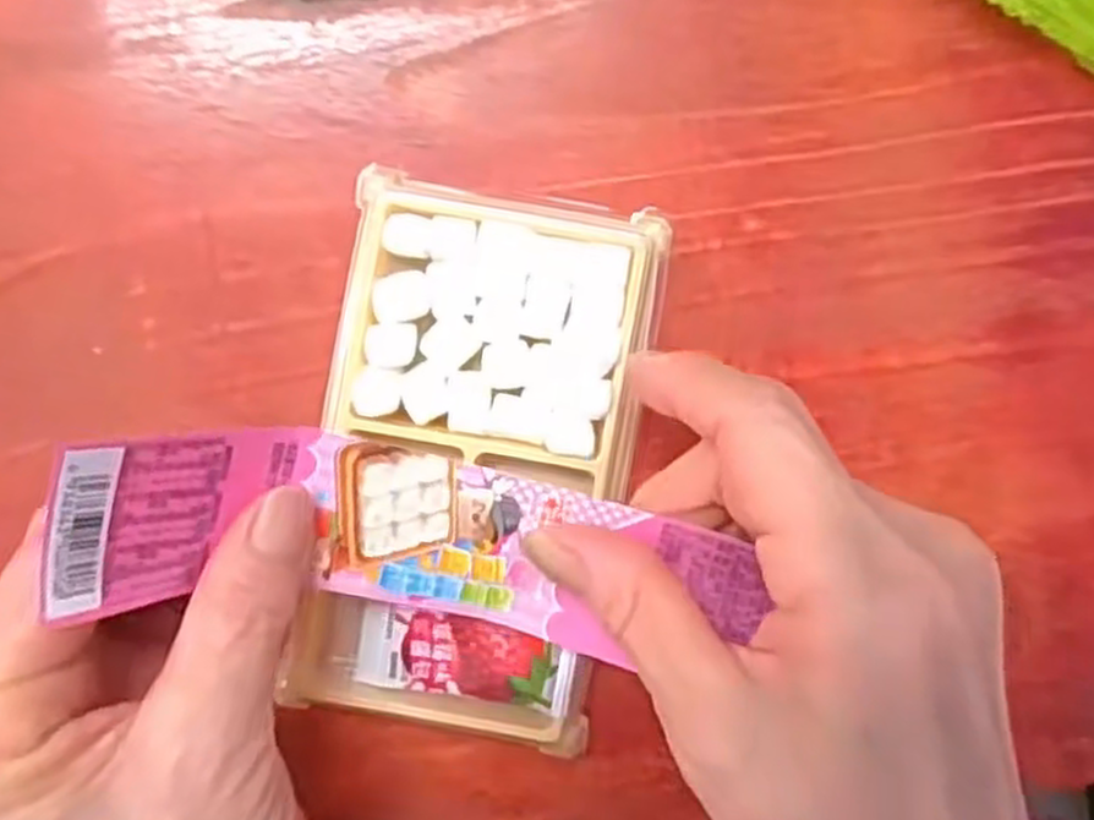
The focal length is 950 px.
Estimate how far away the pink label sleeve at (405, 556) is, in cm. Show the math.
Edges: (46, 514), (763, 575)
Actual size ≈ 15.5 cm
Apparent size = √((763 - 46)² + (575 - 514)²) = 720 px
Depth = focal length × actual size / apparent size = 950 × 15.5 / 720 = 20.5 cm
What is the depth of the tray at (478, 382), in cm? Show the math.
Edges: (537, 198), (451, 729)
Actual size ≈ 13.3 cm
Apparent size = √((537 - 451)² + (729 - 198)²) = 538 px
Depth = focal length × actual size / apparent size = 950 × 13.3 / 538 = 23.5 cm
